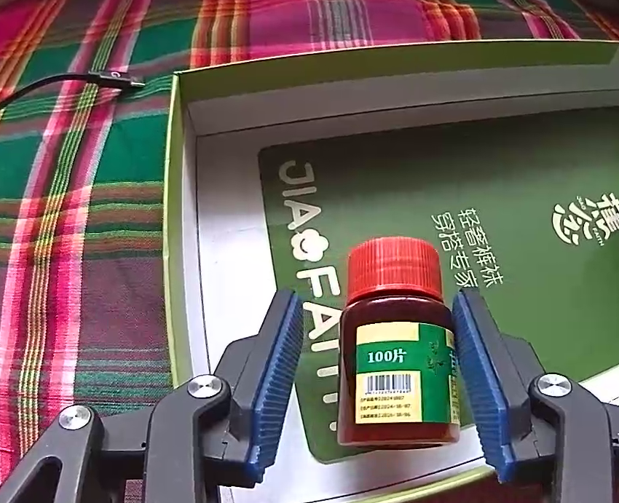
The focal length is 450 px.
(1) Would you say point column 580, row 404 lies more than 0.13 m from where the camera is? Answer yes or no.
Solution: No.
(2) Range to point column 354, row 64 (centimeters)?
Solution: About 16.1 cm.
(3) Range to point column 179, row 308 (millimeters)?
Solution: About 117 mm.
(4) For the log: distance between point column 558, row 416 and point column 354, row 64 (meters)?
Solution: About 0.141 m.
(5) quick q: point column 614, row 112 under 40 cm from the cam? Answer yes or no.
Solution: Yes.
